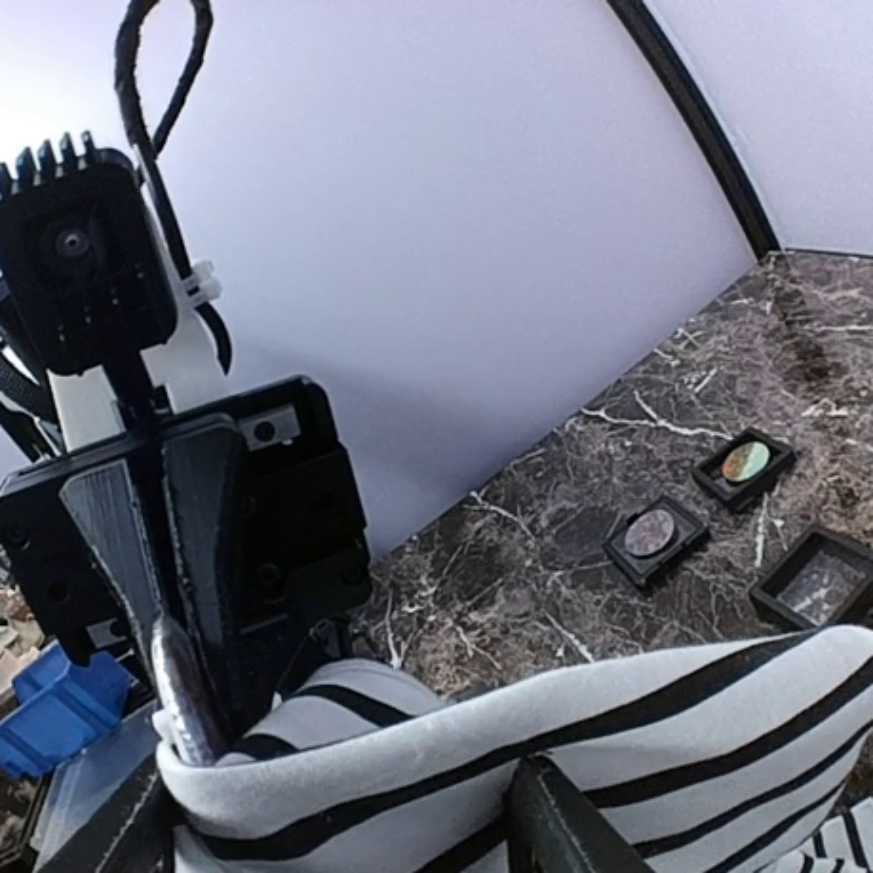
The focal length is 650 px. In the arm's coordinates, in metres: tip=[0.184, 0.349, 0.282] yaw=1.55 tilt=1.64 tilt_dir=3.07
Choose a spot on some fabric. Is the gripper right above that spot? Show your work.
Fabric: at (714, 752)
Where the gripper would land: below the picture
Gap right in the picture ≈ 0.052 m
Gap up in the picture ≈ 0.000 m
Picture right, in the arm's axes = (cos(yaw), sin(yaw)) = (cos(1.55), sin(1.55)) = (0.021, 1.000)
Picture up, in the arm's axes = (-sin(yaw), cos(yaw)) = (-1.000, 0.021)
Move = gap right × picture right + gap up × picture up = 0.052 × (0.021, 1.000) + 0.000 × (-1.000, 0.021) = (0.001, 0.052) m
New position = tip + move = (0.184, 0.349) + (0.001, 0.052) = (0.185, 0.401) m
Length of the move = √(0.001² + 0.052²) = 0.052 m
Lined up (within 0.02 m)? 0.052 ≥ 0.02, so no
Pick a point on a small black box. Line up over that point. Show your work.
Small black box: at (828, 581)
Where the gripper would land: below the picture
Gap right in the picture ≈ 0.187 m
Gap up in the picture ≈ 0.212 m
Picture right, in the arm's axes = (cos(yaw), sin(yaw)) = (cos(1.55), sin(1.55)) = (0.021, 1.000)
Picture up, in the arm's axes = (-sin(yaw), cos(yaw)) = (-1.000, 0.021)
Move = gap right × picture right + gap up × picture up = 0.187 × (0.021, 1.000) + 0.212 × (-1.000, 0.021) = (-0.208, 0.191) m
New position = tip + move = (0.184, 0.349) + (-0.208, 0.191) = (-0.024, 0.540) m
Length of the move = √((-0.208)² + 0.191²) = 0.282 m
Lined up already (within 0.02 m)? 0.282 ≥ 0.02, so no
